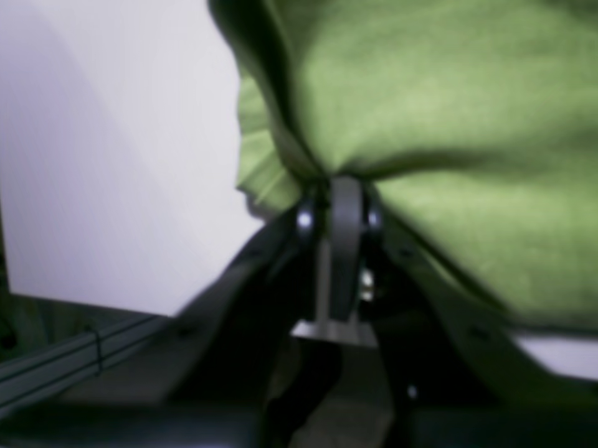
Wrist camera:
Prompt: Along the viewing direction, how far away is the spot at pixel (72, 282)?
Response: 18.0 cm

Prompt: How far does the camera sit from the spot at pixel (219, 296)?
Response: 7.3 cm

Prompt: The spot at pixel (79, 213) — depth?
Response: 17.1 cm

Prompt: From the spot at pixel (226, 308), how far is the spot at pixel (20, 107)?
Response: 18.2 cm

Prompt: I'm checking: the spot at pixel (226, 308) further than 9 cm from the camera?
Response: nope

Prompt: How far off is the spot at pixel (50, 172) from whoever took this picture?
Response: 17.7 cm

